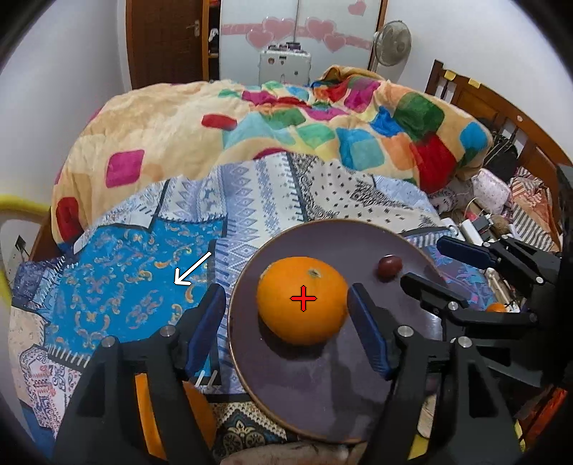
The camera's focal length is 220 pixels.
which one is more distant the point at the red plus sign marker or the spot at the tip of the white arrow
the spot at the tip of the white arrow
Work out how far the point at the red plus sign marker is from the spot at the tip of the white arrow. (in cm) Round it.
12 cm
